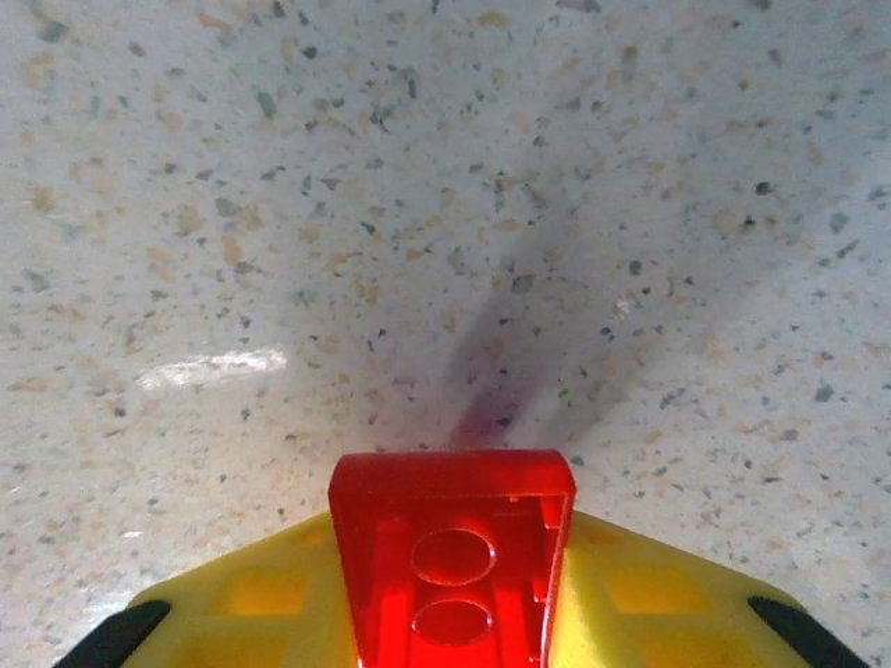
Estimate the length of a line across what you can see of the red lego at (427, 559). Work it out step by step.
True size ≈ 3.0 cm
Edge pixels: (343, 559), (560, 559)
Apparent size = 560 − 343 = 217 px
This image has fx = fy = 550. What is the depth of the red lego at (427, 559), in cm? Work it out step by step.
Distance = focal length × true size / apparent size = 550 × 3.0 / 217 = 7.6 cm
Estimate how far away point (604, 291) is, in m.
0.09
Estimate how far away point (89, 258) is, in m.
0.08
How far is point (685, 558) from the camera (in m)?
0.07
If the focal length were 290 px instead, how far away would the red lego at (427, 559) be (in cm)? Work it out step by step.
Distance = focal length × true size / apparent size = 290 × 3.0 / 217 = 4.0 cm
